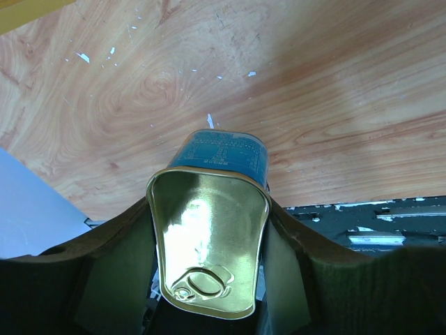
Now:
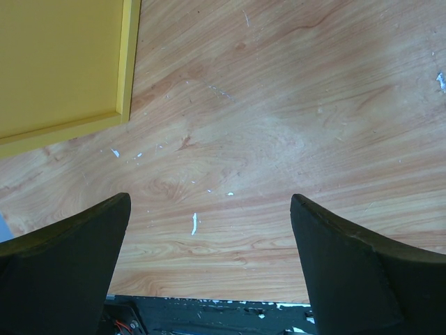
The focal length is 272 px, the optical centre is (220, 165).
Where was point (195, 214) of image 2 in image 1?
[209, 116]
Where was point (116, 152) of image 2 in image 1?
[83, 56]
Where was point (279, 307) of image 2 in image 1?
[338, 208]
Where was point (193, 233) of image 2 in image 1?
hidden
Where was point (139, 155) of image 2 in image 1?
[112, 50]
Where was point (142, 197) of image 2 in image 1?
[138, 110]
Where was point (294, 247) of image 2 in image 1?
[359, 133]
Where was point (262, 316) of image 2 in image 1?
[317, 220]
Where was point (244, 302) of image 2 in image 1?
[292, 208]
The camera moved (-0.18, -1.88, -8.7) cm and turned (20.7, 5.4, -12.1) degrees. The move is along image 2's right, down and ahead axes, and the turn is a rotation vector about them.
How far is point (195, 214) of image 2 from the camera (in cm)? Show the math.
Match in image 1: (209, 116)
Lens distortion: small
Without the rotation = (209, 116) rotated by (-20.7, -5.4, 12.1) degrees = (183, 211)
Shift in x = 183 - 195 = -12 px
Pixels from centre = 183 - 220 = -37 px
Depth = (focal length · move right - pixels from centre · move ahead) / shift = (272 · (-0.18) - (-37) · (-8.7)) / (-12) = (-48.96 - 321.9) / (-12) = -370.86 / (-12) = 30.9 cm
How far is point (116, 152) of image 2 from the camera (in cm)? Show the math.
Match in image 1: (83, 56)
Lens distortion: small
Without the rotation = (83, 56) rotated by (-20.7, -5.4, 12.1) degrees = (79, 129)
Shift in x = 79 - 116 = -37 px
Pixels from centre = 79 - 220 = -141 px
Depth = (focal length · move right - pixels from centre · move ahead) / shift = (272 · (-0.18) - (-141) · (-8.7)) / (-37) = (-48.96 - 1226.7) / (-37) = -1275.66 / (-37) = 34.5 cm
